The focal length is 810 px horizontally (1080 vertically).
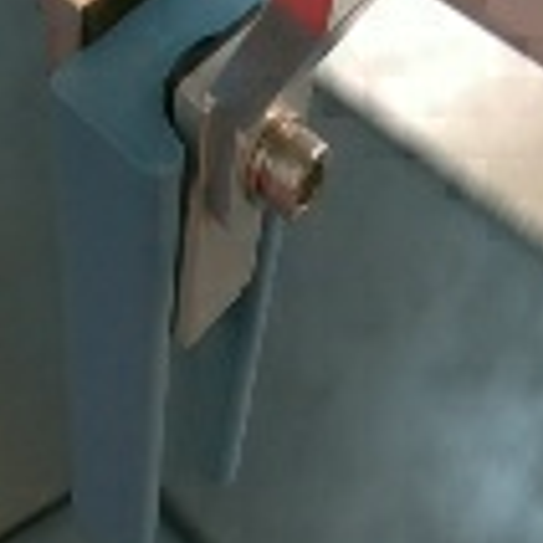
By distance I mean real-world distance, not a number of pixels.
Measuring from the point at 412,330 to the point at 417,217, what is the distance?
50 millimetres

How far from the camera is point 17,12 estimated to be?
1.359 feet

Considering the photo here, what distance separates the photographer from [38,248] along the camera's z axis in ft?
1.339

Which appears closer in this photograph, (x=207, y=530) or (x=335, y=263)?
(x=207, y=530)

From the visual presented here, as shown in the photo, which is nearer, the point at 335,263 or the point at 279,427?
the point at 279,427

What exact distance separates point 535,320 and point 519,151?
0.460 feet

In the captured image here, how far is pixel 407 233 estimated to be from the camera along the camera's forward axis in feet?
1.525

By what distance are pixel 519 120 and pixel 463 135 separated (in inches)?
1.31

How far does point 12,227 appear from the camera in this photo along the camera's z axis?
0.396 metres

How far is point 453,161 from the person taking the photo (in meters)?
0.566

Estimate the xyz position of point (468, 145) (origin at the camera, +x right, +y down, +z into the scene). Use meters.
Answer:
(0.124, -0.059, 0.568)

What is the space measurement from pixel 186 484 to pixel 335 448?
0.080 metres

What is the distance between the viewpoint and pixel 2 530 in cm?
37.2

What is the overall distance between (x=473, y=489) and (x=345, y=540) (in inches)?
2.51

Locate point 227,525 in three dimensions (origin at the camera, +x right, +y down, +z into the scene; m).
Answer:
(-0.022, 0.100, 0.420)

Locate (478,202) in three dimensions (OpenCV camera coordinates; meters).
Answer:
(0.108, -0.026, 0.469)

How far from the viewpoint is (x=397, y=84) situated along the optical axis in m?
0.594

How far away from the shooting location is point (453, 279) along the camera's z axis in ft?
1.481

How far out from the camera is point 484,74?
0.578m

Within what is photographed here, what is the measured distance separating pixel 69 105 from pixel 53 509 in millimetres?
318
